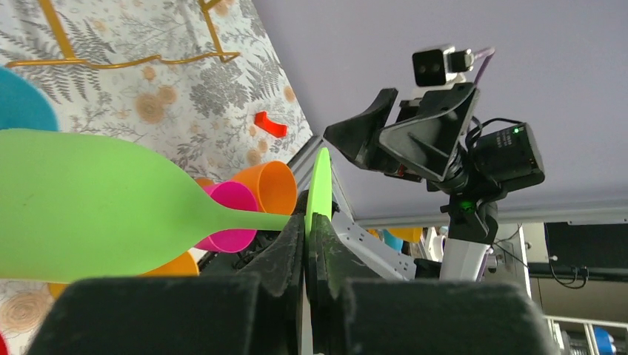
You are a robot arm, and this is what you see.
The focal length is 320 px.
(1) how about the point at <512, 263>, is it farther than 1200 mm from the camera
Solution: nope
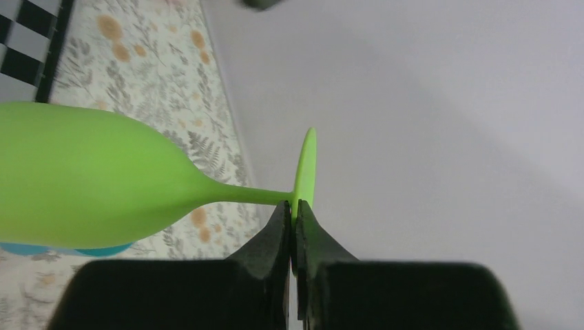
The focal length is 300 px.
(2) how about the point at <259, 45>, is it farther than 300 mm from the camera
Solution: yep
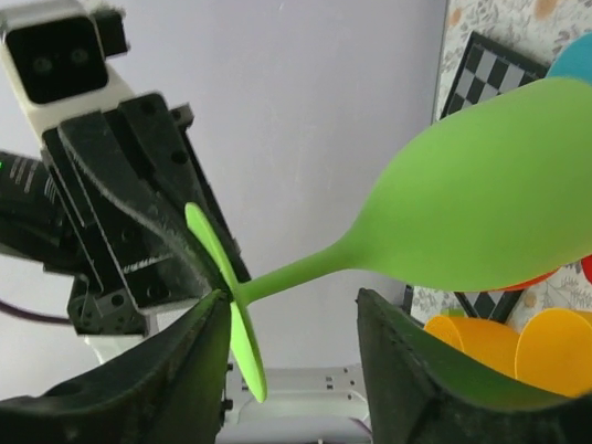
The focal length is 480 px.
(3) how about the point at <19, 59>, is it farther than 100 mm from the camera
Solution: yep
